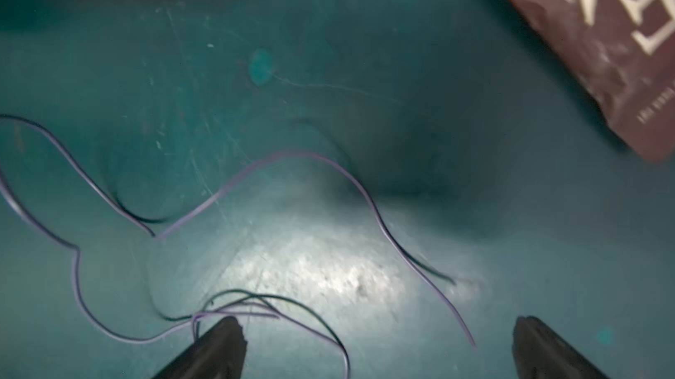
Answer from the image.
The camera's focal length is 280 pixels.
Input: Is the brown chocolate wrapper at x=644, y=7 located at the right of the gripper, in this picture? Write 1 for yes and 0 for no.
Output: 1
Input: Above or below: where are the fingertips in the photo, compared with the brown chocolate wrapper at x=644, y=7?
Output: below
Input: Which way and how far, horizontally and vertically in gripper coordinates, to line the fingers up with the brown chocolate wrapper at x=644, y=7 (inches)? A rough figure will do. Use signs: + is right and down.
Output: 4, -4
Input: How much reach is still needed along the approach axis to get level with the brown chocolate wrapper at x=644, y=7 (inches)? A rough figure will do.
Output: 2
